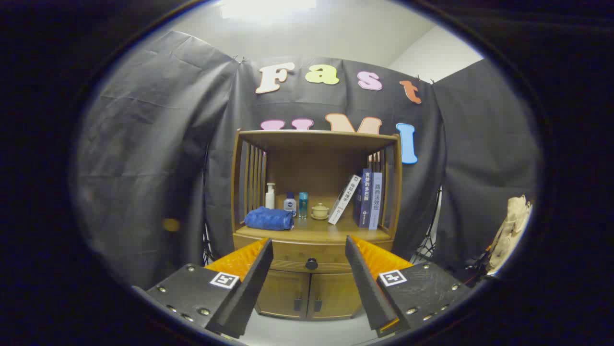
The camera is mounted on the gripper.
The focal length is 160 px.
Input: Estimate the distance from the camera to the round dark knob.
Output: 411 millimeters
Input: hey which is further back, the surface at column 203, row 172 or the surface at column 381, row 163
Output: the surface at column 203, row 172
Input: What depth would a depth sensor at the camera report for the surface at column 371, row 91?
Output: 891 millimeters
